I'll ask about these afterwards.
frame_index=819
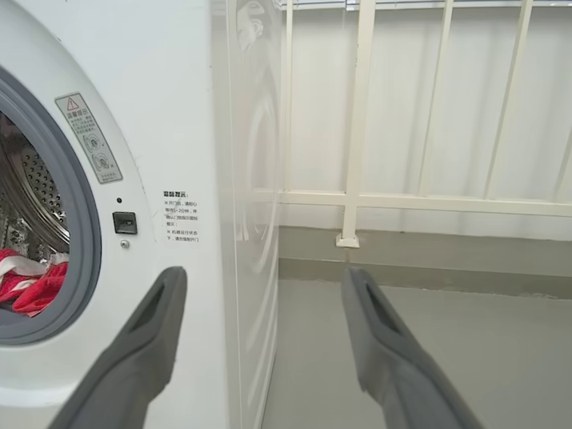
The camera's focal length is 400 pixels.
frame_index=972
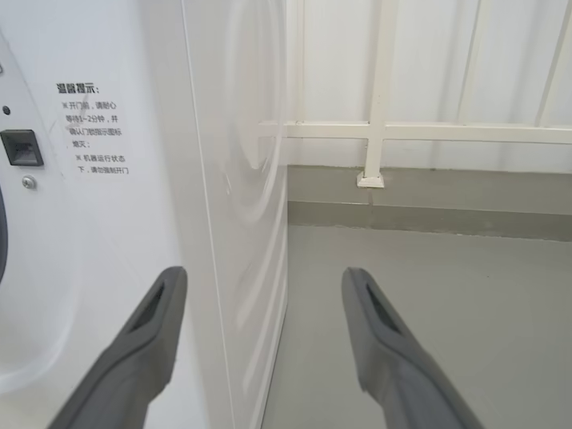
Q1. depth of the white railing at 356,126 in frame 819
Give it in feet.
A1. Around 4.1 ft

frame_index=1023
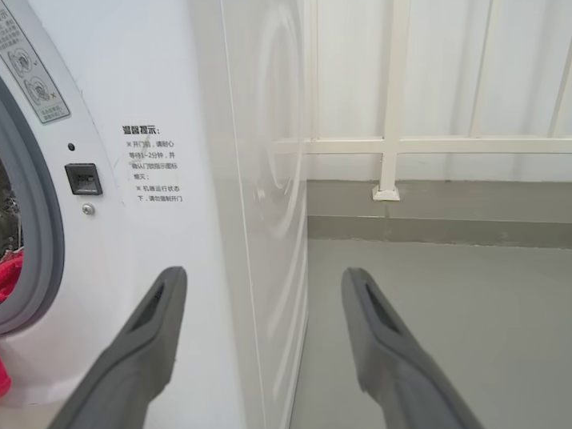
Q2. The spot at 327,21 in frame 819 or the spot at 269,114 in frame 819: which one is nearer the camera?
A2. The spot at 269,114 in frame 819

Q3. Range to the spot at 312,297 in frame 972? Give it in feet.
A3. Around 2.8 ft

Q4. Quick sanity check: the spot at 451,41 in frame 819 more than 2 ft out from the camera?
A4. Yes

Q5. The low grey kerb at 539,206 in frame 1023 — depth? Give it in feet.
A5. Around 3.7 ft

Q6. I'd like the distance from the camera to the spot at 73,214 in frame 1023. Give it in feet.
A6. Around 0.9 ft

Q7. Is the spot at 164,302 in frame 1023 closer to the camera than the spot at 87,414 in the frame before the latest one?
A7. No

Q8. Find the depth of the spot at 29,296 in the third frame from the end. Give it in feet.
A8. Around 1.5 ft

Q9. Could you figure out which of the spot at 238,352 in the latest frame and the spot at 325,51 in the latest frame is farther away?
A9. The spot at 325,51 in the latest frame

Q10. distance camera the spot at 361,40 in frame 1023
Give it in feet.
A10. Around 3.8 ft

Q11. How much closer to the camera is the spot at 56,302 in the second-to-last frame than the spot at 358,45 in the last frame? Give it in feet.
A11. 2.9 ft

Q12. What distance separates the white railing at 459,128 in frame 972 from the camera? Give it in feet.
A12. Around 3.8 ft

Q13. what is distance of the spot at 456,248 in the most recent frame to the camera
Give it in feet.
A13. Around 3.6 ft

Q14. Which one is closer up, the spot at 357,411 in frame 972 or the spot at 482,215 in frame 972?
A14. The spot at 357,411 in frame 972

